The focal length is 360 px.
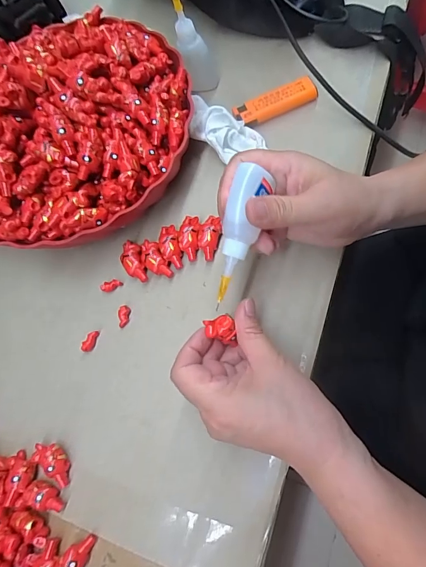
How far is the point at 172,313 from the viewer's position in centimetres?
31.2

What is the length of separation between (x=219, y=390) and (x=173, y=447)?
88mm

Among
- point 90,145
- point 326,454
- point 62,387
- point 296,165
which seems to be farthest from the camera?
point 62,387

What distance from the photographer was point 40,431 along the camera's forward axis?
0.313 meters

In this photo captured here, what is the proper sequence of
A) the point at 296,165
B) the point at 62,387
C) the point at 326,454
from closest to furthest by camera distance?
the point at 326,454, the point at 296,165, the point at 62,387

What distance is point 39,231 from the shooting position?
300mm

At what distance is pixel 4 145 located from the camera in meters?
0.292

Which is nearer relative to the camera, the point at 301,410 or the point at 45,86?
the point at 301,410

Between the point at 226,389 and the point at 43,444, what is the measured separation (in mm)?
176

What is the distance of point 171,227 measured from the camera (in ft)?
1.061

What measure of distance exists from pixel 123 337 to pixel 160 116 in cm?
18.5

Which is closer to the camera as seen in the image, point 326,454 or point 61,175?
point 326,454

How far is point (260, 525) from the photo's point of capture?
0.840 ft

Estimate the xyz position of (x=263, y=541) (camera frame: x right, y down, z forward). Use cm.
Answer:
(3.8, 18.1, 25.4)

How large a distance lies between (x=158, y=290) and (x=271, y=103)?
20.3 cm

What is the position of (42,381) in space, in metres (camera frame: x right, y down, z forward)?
(-0.140, 0.082, 0.325)

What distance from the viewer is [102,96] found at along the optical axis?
28.4cm

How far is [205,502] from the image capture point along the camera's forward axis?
0.876ft

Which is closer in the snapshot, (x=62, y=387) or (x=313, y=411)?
(x=313, y=411)

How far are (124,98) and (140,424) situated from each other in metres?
0.256

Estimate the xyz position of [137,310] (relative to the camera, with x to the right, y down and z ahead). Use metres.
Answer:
(-0.062, 0.023, 0.321)

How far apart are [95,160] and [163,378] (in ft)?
0.588

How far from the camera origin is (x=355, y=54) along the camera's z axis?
33.7cm
